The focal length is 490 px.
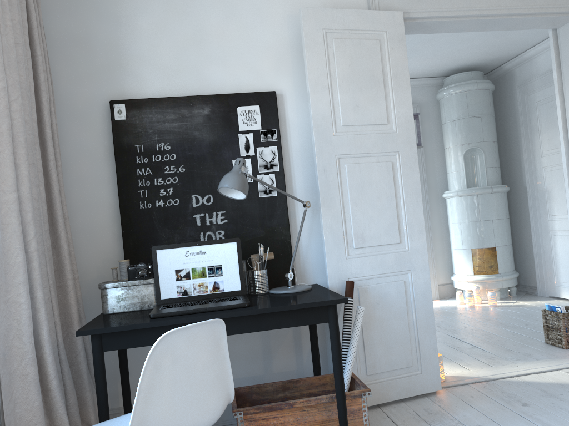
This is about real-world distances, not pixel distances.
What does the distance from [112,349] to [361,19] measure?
2.27 m

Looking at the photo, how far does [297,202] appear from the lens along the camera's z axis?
2.97m

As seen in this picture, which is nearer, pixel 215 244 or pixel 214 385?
pixel 214 385

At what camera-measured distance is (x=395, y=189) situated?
9.71 feet

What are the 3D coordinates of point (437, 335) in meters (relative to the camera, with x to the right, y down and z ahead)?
(1.37, 1.02, 4.42)

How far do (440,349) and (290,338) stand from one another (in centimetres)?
163

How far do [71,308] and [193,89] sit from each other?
54.7 inches

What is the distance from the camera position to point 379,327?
2882 millimetres

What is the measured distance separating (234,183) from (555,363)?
2.53 metres

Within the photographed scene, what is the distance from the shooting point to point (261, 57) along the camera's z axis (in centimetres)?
295

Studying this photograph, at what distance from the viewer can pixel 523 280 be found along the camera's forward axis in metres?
6.18

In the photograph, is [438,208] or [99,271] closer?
[99,271]

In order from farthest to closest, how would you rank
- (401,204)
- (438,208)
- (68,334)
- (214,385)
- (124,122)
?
(438,208) > (401,204) > (124,122) > (68,334) > (214,385)

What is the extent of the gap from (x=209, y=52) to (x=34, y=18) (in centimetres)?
92

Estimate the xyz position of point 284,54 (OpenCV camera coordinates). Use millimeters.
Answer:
(-2, -1016, 2976)

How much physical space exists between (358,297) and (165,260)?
1.13 meters

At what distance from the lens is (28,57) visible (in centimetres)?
239

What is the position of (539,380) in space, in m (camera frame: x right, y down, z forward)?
(1.58, 0.98, 3.05)

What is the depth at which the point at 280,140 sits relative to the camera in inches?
114

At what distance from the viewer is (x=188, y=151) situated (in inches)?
111

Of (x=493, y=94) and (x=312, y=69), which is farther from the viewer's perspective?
(x=493, y=94)

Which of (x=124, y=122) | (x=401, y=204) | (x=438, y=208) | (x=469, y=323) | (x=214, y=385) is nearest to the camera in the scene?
(x=214, y=385)

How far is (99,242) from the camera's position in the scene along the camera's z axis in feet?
9.16
